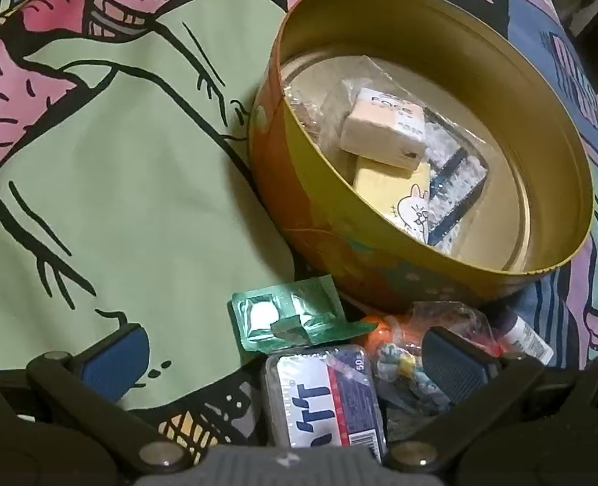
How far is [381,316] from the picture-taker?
24.7 cm

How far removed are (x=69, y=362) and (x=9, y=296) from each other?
5.17 inches

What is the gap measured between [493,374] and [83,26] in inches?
13.51

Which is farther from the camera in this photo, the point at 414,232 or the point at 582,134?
the point at 582,134

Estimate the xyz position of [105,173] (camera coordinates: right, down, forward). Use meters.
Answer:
(-0.115, -0.041, 0.237)

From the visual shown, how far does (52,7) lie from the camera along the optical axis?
27.5cm

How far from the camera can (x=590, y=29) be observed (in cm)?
212.5

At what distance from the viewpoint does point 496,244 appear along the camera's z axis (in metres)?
0.326

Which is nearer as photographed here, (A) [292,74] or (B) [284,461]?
(B) [284,461]

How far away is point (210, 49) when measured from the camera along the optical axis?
314 millimetres

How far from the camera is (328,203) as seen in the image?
224 mm

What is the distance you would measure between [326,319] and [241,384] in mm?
64

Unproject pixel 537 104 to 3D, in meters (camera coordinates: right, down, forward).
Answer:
(0.221, -0.125, 0.342)

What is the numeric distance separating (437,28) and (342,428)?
0.342m

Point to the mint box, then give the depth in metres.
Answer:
(324,401), 0.206 metres

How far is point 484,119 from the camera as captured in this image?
38.9 centimetres

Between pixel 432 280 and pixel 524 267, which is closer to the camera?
pixel 432 280

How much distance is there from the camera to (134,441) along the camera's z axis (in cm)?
6.4
